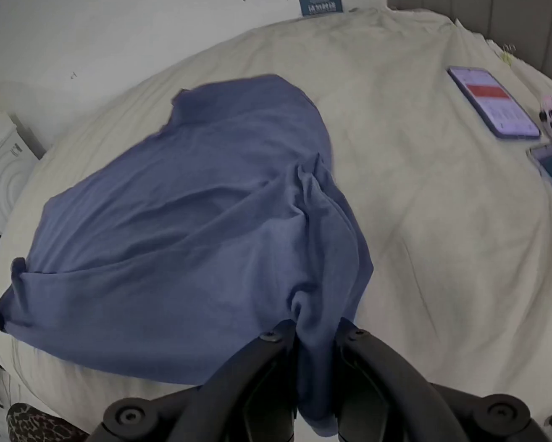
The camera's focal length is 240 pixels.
**Which has the lower depth value, the point at (486, 273) or the point at (279, 130)?
A) the point at (486, 273)
B) the point at (279, 130)**
A)

**Say the depth of the point at (516, 113).
A) 17 centimeters
B) 12 centimeters**
A)

**is the point at (262, 354) behind the point at (123, 104) depth-wise
A) No
B) Yes**
A)

**Relative to the camera, is the point at (150, 207) farther off than the point at (442, 249)?
A) Yes
B) No**
A)

